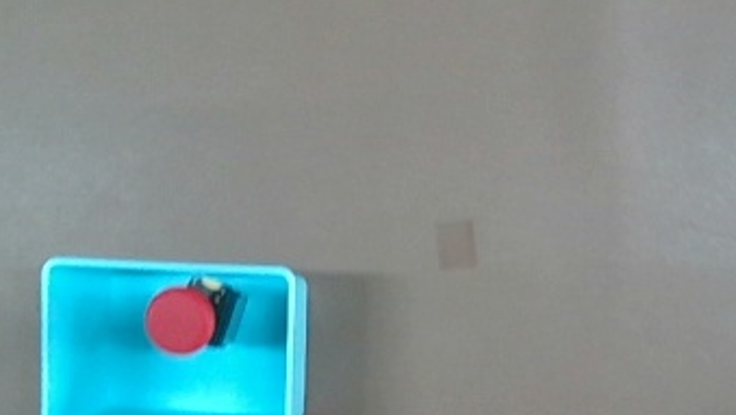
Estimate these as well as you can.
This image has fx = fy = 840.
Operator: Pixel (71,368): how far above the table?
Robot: 4.2 centimeters.
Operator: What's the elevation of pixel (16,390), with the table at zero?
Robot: 0.0 centimeters.
